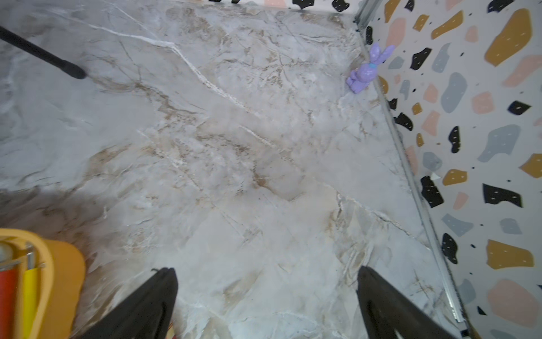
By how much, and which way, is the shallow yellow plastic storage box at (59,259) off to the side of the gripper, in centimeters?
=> That's 20.4cm to the left.
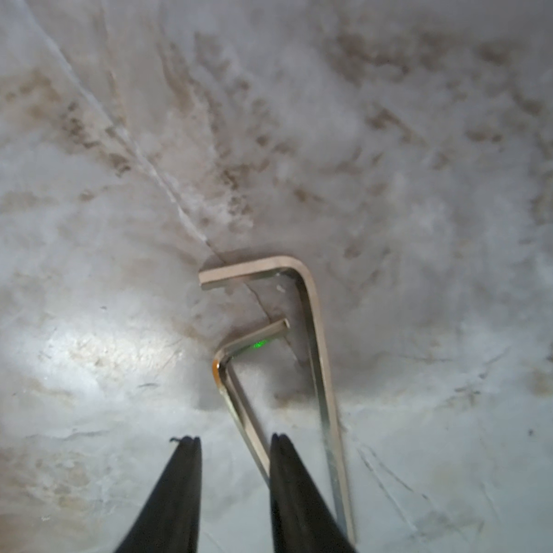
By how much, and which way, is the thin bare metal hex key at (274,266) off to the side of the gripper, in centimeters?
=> That's 1.0cm to the right.
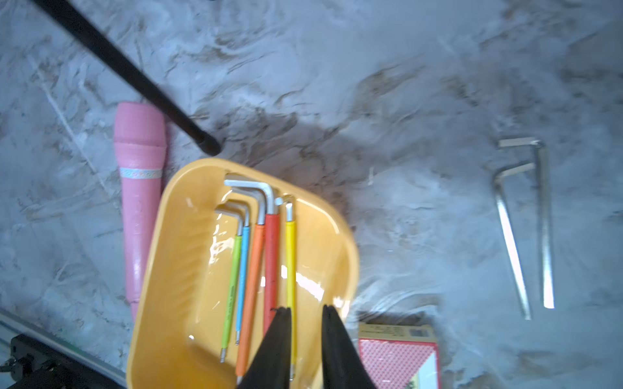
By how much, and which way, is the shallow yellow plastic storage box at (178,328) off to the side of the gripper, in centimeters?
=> That's 14.0cm to the left.
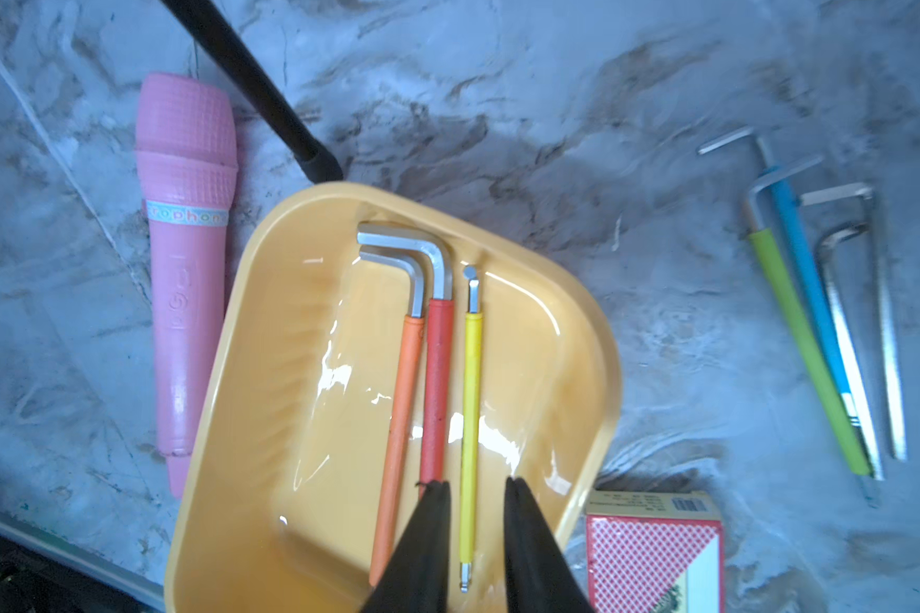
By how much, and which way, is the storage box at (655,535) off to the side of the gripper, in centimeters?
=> That's 8.7cm to the right.
